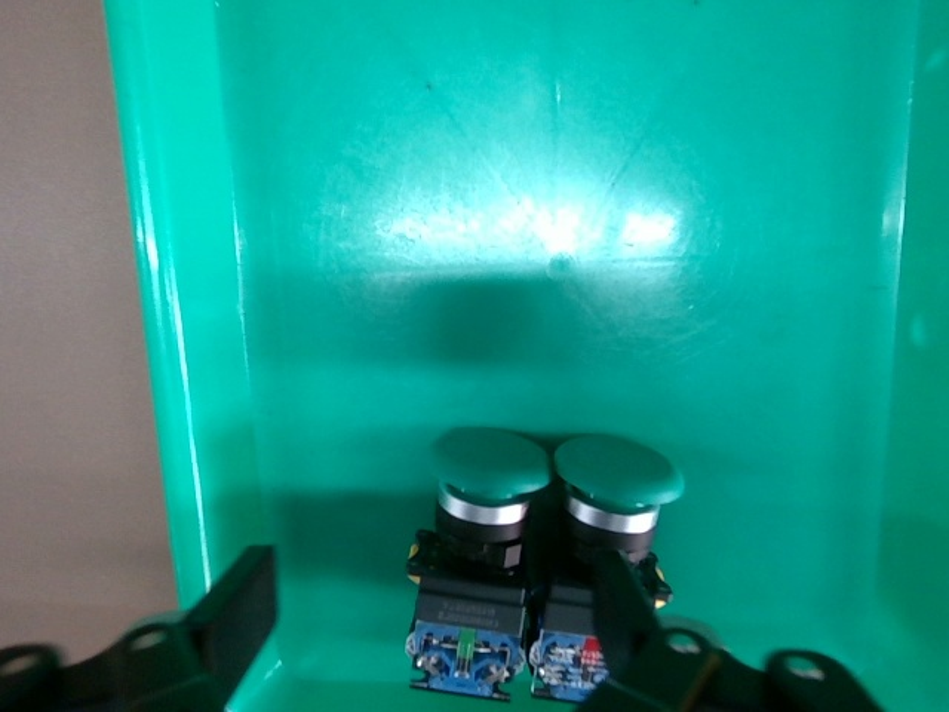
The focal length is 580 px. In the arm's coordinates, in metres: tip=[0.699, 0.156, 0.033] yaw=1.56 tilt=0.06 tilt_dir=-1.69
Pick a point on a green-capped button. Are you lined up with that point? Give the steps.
Green-capped button: pixel (617, 473)
Spot straight below the gripper: (444, 552)
Gap right in the image ≈ 0.053 m
Gap up in the image ≈ 0.023 m
Image right, in the arm's axes = (cos(yaw), sin(yaw)) = (cos(1.56), sin(1.56)) = (0.011, 1.000)
Image up, in the arm's axes = (-sin(yaw), cos(yaw)) = (-1.000, 0.011)
Move = gap right × image right + gap up × image up = 0.053 × (0.011, 1.000) + 0.023 × (-1.000, 0.011) = (-0.022, 0.053) m
Goal = tip + move = (0.699, 0.156) + (-0.022, 0.053) = (0.677, 0.209) m
Distance to move = √((-0.022)² + 0.053²) = 0.057 m
Lined up (within 0.02 m)? 0.057 ≥ 0.02, so no
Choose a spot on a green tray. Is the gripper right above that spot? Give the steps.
Green tray: pixel (644, 221)
Spot straight below the gripper: (444, 552)
Gap right in the image ≈ 0.063 m
Gap up in the image ≈ 0.100 m
Image right, in the arm's axes = (cos(yaw), sin(yaw)) = (cos(1.56), sin(1.56)) = (0.011, 1.000)
Image up, in the arm's axes = (-sin(yaw), cos(yaw)) = (-1.000, 0.011)
Move = gap right × image right + gap up × image up = 0.063 × (0.011, 1.000) + 0.100 × (-1.000, 0.011) = (-0.099, 0.064) m
Goal = tip + move = (0.699, 0.156) + (-0.099, 0.064) = (0.600, 0.220) m
Distance to move = √((-0.099)² + 0.064²) = 0.118 m
Lined up (within 0.02 m)? 0.118 ≥ 0.02, so no
